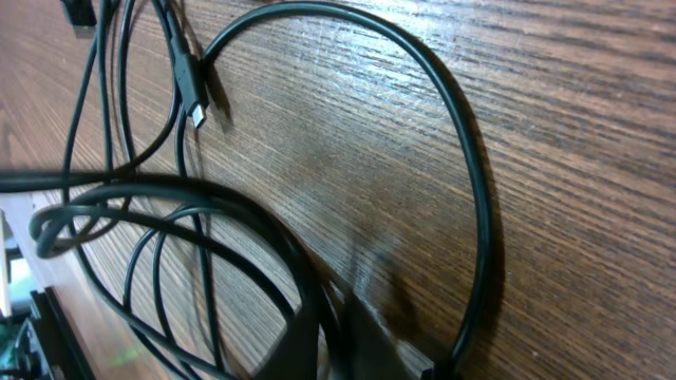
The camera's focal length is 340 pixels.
> I want to know how far the spot at pixel (101, 136) is from the camera.
[a] 0.33 m [b] 0.23 m
b
> From the spot at pixel (42, 272), how far is the spot at pixel (401, 138)?
[a] 0.31 m [b] 0.53 m
b
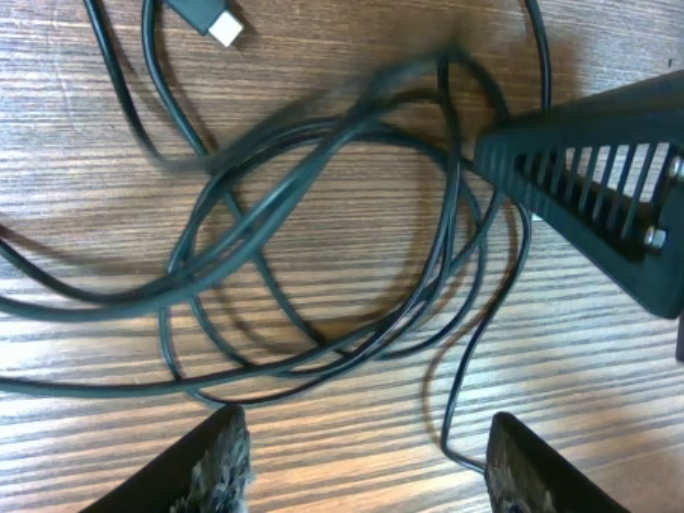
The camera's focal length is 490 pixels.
> I want to know how far the spot at pixel (455, 119) is from the camera.
[a] 0.18 m [b] 0.31 m
a
> From the spot at pixel (443, 32), how far is the spot at pixel (224, 367)?
[a] 0.14 m [b] 0.32 m
a
